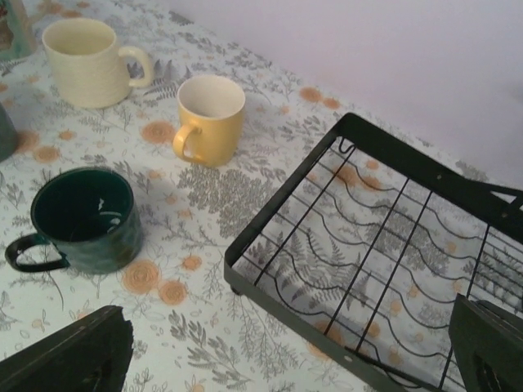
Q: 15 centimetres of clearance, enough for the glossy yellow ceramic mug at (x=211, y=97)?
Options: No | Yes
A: Yes
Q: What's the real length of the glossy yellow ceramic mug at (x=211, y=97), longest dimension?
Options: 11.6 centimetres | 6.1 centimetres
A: 11.6 centimetres
